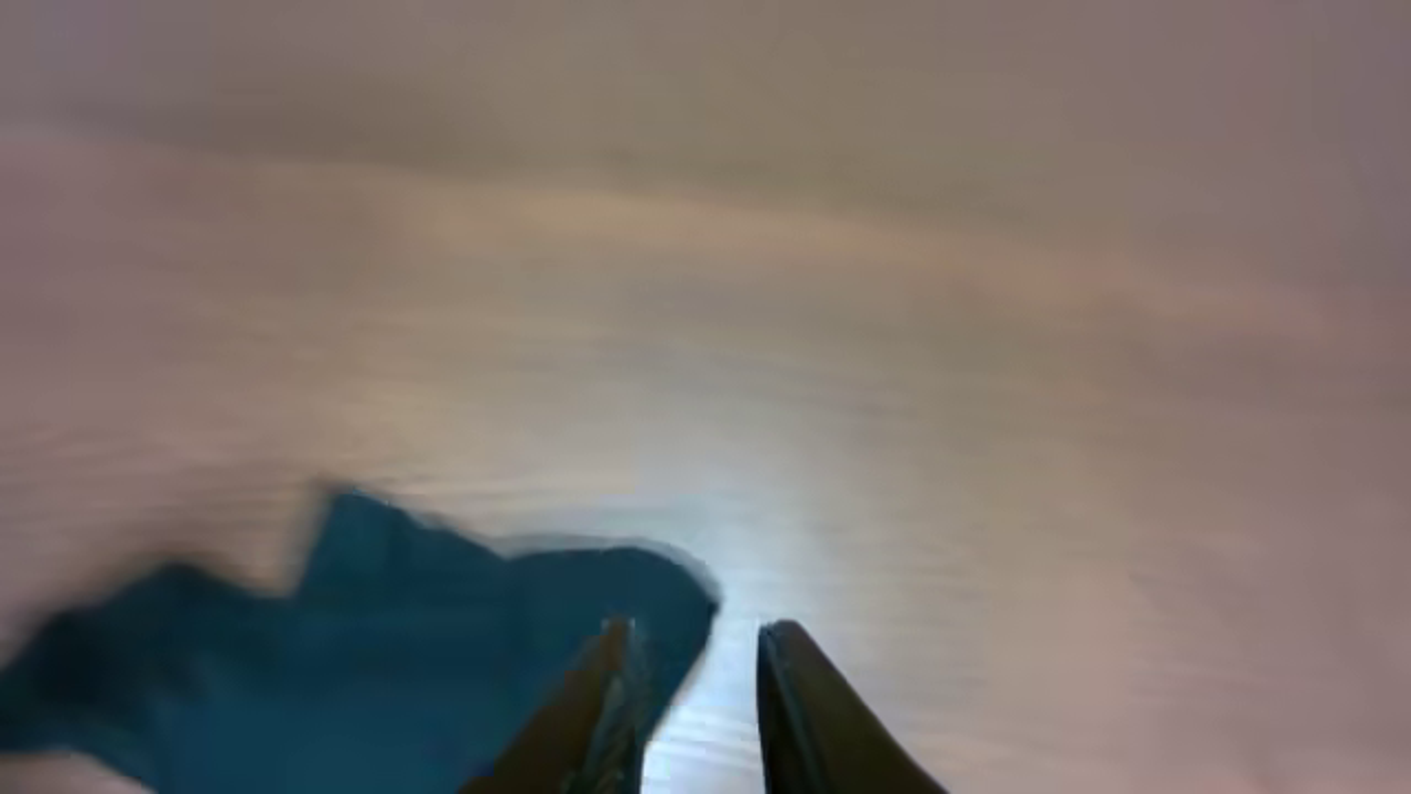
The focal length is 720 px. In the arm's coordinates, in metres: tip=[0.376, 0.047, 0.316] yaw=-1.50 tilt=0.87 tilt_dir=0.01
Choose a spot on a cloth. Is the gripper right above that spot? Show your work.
Cloth: pixel (356, 687)
Spot straight below the gripper: (657, 708)
Offset right in the image ≈ -0.162 m
Offset up in the image ≈ 0.008 m
Image right, in the arm's axes = (cos(yaw), sin(yaw)) = (cos(-1.50), sin(-1.50)) = (0.071, -0.997)
Image up, in the arm's axes = (-sin(yaw), cos(yaw)) = (0.997, 0.071)
Move = offset right × image right + offset up × image up = -0.162 × (0.071, -0.997) + 0.008 × (0.997, 0.071) = (-0.004, 0.162) m
New position = tip + move = (0.376, 0.047) + (-0.004, 0.162) = (0.372, 0.209) m
Distance to move = √((-0.004)² + 0.162²) = 0.162 m
Lined up (within 0.02 m)? 0.162 ≥ 0.02, so no
